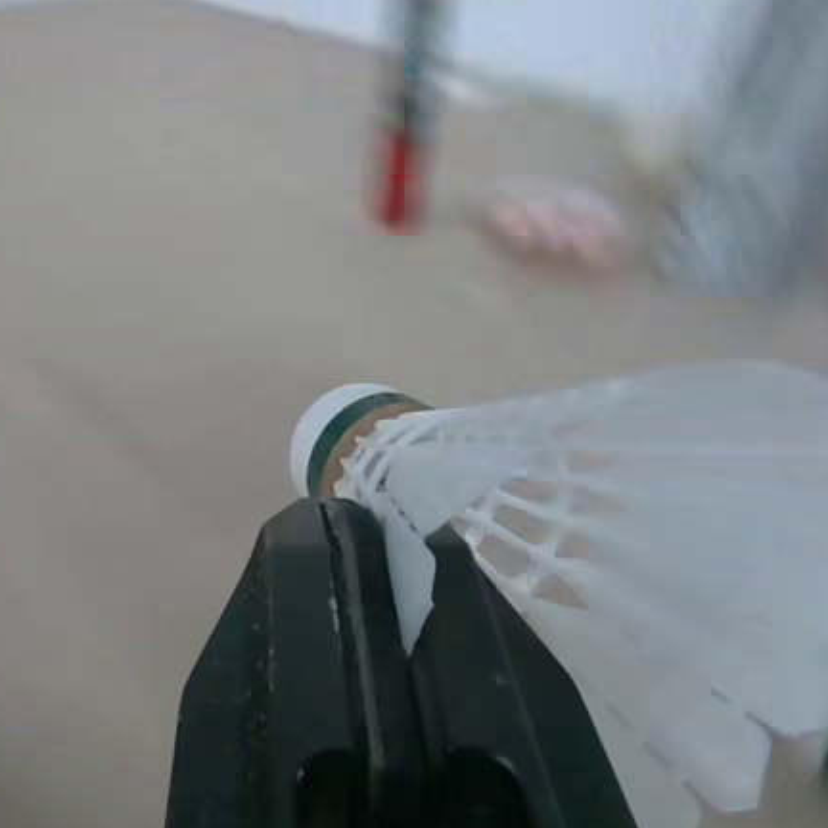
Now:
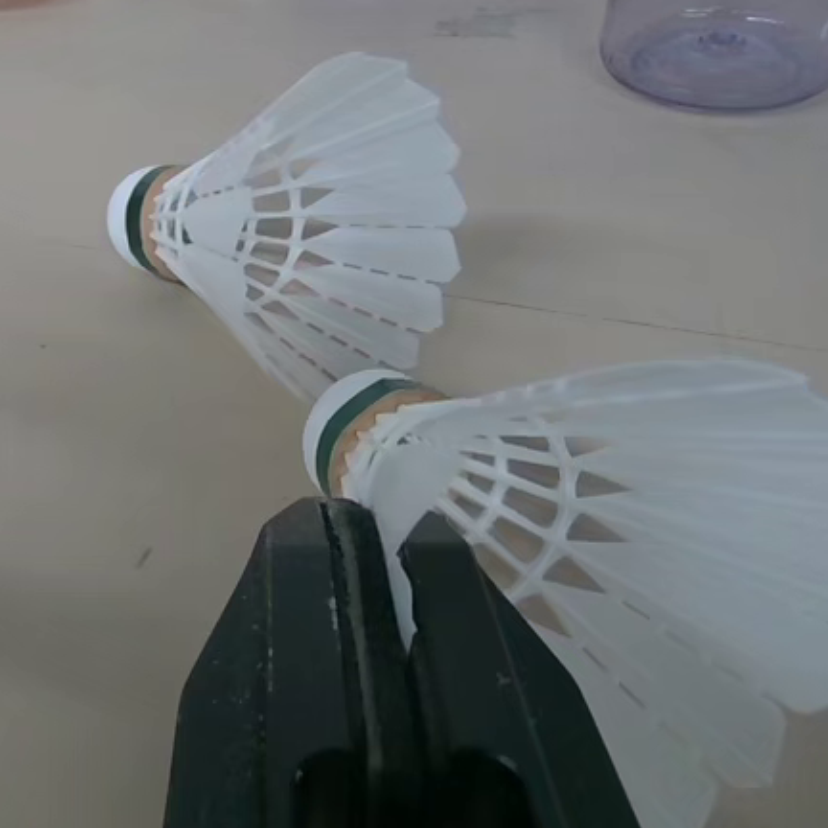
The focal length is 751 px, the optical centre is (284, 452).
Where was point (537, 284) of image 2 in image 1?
out of view
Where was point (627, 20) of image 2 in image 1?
out of view
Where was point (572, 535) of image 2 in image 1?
moved
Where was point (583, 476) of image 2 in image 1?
moved
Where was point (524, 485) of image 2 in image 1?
moved
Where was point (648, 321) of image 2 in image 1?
out of view
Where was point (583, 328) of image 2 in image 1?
out of view
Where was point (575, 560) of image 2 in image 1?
moved
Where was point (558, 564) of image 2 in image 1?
moved
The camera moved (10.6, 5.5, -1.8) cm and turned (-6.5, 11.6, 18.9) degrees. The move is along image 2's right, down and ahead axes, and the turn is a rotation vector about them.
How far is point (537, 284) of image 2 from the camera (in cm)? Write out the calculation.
Same point in image 1: out of view, so can't triangulate
Estimated depth ≈ 18.2 cm
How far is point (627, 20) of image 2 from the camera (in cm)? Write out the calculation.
Same point in image 1: out of view, so can't triangulate
Estimated depth ≈ 24.6 cm
